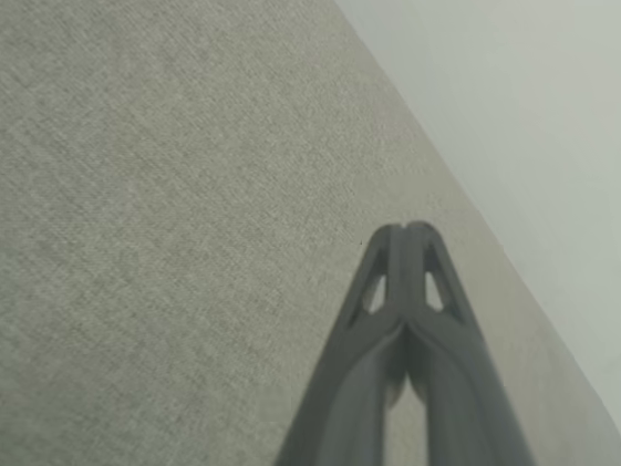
(1) I'd like to know how much farther the spot at (508, 29) is than the spot at (195, 414) from where the camera is.
Solution: About 0.301m
(2) How far off is the spot at (245, 250) from whoever took this picture?
Solution: About 0.221m
(3) Which is closest to the camera between the spot at (10, 231) and the spot at (51, 19)?
Solution: The spot at (10, 231)
(4) Are the camera and the spot at (14, 225) separated by more than 0.2m? Return a boolean.
Solution: False
